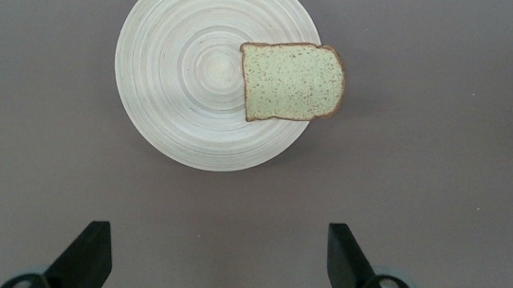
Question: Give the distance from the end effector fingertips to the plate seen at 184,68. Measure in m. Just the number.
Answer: 0.407

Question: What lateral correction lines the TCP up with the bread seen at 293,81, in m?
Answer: 0.077 to the right

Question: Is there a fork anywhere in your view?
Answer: No, there is no fork in view.

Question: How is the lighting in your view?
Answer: Soft and fairly dim

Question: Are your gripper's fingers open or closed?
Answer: They are open, with a wide gap between them.

